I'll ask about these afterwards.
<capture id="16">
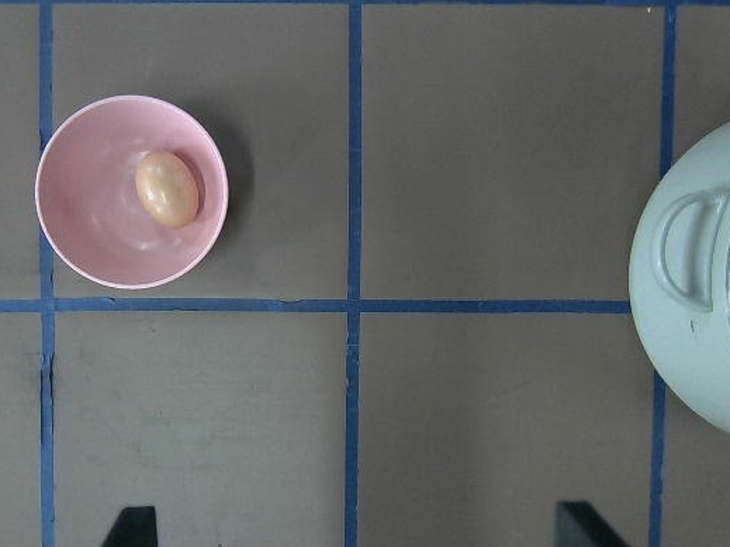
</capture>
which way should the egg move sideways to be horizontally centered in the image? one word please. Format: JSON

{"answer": "right"}

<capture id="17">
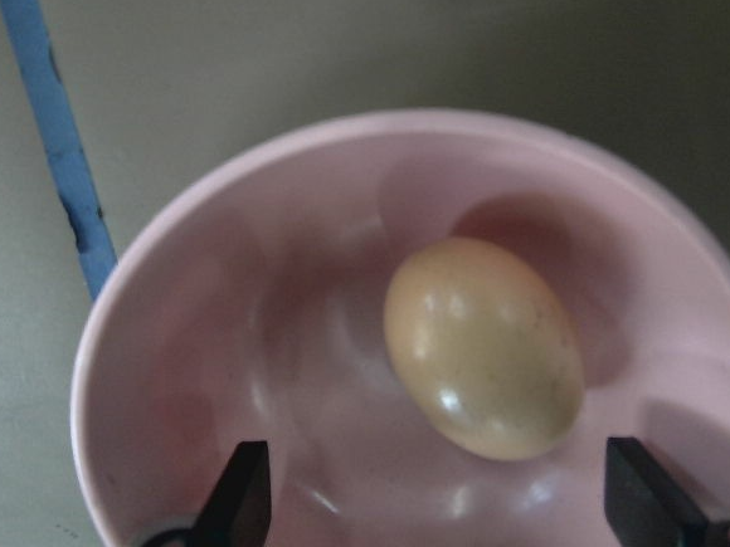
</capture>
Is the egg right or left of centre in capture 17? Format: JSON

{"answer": "right"}

